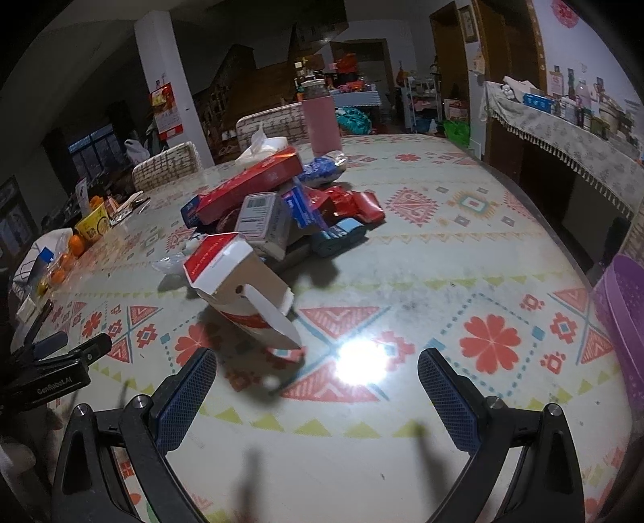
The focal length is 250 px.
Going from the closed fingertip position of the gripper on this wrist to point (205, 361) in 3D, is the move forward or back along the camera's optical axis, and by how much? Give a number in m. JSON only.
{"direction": "back", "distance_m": 0.031}

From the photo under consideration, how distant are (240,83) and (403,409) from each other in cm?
476.3

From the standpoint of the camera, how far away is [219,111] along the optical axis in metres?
3.066

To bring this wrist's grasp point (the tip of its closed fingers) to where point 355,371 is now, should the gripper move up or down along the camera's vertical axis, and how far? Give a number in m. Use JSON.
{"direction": "down", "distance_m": 0.030}

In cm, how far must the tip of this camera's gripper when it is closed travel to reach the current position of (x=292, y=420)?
6.4

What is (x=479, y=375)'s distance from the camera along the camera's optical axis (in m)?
0.136

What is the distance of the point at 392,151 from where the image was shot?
1.608ft

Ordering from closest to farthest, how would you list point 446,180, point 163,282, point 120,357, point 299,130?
point 120,357 → point 163,282 → point 446,180 → point 299,130

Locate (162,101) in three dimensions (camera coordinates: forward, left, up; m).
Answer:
(1.867, 1.777, 2.017)

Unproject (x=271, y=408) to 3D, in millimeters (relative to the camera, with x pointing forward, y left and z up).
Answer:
(153, 33, -92)

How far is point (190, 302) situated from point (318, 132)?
1.404 ft

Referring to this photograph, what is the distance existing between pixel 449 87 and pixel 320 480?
4.272 meters

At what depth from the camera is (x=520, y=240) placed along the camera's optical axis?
0.716 feet

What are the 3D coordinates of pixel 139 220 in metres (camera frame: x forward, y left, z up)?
(0.545, 0.495, 0.158)

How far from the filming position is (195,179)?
0.684 m

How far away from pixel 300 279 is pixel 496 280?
19.3 cm

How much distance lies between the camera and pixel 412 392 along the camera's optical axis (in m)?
0.142

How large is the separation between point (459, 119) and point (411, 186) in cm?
341.4

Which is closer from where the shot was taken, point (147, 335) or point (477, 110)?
point (147, 335)

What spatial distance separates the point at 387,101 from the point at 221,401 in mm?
5221

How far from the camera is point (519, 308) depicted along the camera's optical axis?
0.161m

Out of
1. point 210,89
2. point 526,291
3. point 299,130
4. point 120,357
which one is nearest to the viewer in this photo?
point 526,291

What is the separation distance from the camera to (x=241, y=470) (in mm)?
121

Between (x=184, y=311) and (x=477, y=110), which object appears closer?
(x=184, y=311)

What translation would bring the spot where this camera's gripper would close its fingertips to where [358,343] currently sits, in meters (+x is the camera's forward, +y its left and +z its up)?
(0.050, -0.030, -0.013)

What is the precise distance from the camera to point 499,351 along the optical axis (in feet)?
0.468

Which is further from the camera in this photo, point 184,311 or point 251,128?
point 251,128
